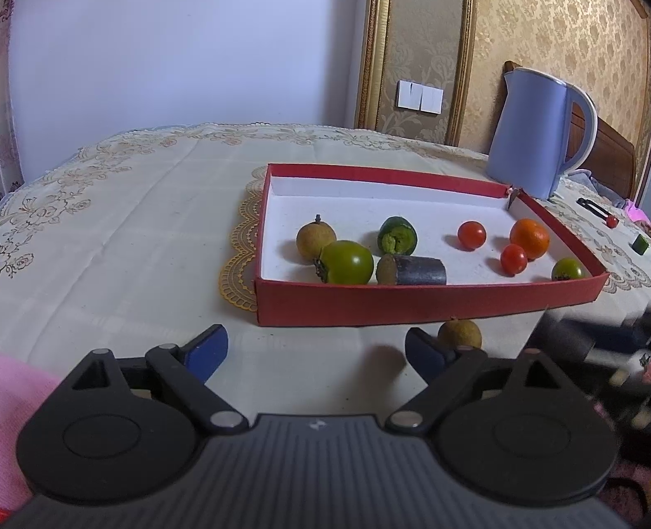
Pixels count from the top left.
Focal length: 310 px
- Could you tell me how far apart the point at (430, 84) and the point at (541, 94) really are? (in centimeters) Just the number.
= 56.9
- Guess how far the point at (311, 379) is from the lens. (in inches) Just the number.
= 5.8
